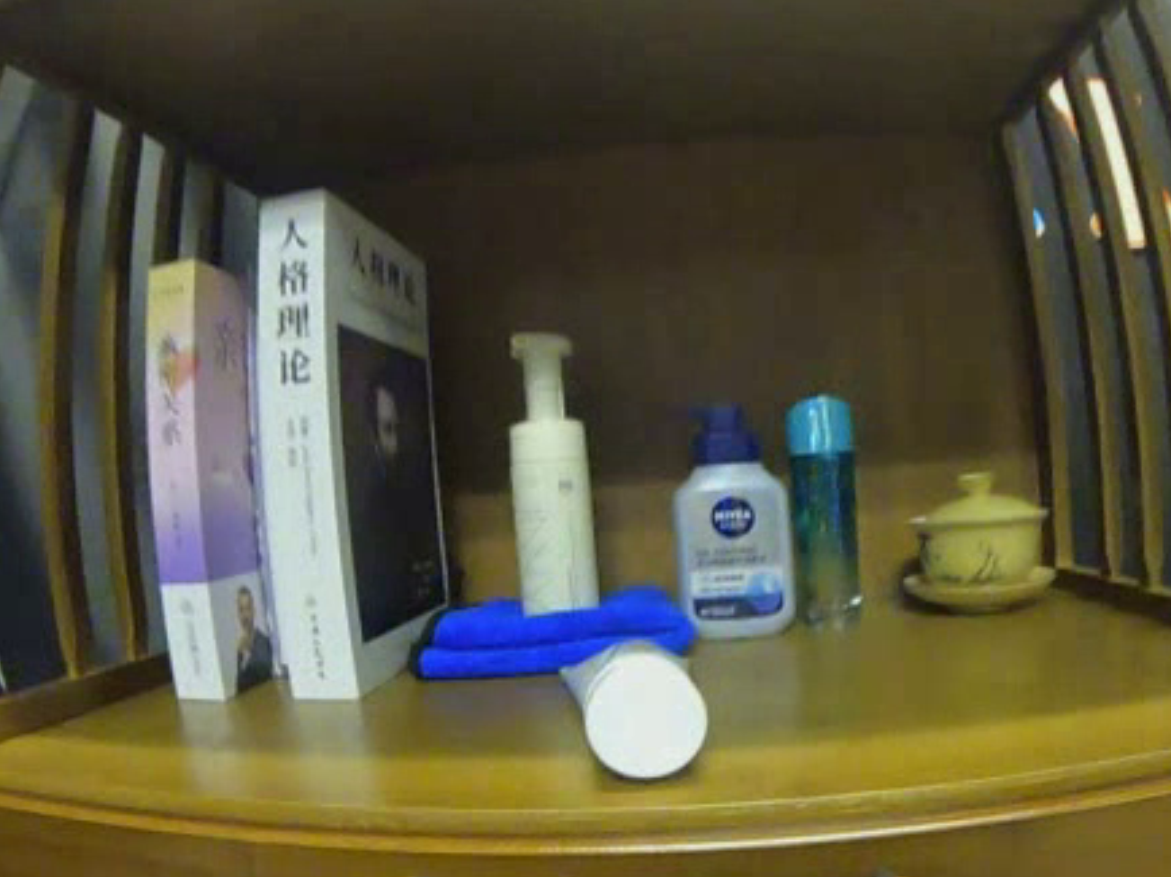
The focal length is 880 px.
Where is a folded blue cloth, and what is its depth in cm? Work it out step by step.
Location: (546, 630)
Edge pixels: (428, 645), (691, 622)
Span in pixels = √((691 - 428)² + (645 - 622)²) = 264 px
True span ≈ 13.0 cm
Distance from the camera = focal length × true span / span in pixels = 880 × 13.0 / 264 = 43.3 cm
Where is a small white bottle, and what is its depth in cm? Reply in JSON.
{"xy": [737, 532], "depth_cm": 46.3}
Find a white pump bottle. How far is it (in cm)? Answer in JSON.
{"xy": [549, 478], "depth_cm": 48.2}
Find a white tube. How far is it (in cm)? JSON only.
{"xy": [638, 705], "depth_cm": 25.0}
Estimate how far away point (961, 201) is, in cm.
55.8
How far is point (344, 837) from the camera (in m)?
0.235
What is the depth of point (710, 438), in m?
0.467
